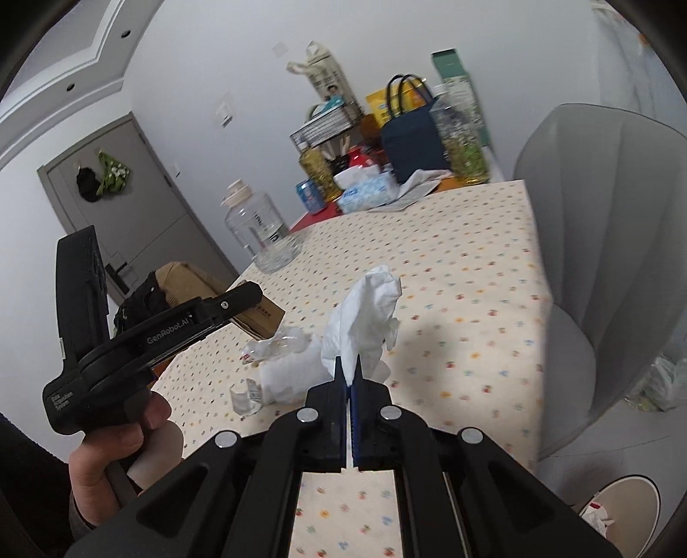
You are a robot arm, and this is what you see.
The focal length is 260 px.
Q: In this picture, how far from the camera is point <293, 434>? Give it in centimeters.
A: roughly 6.9 centimeters
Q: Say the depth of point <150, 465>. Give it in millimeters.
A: roughly 103 millimeters
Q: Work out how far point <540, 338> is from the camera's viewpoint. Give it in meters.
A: roughly 0.198 meters
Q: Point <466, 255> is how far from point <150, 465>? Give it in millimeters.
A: roughly 400 millimeters
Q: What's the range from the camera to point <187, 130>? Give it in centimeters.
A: roughly 116.8 centimeters
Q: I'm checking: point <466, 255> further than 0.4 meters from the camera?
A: no
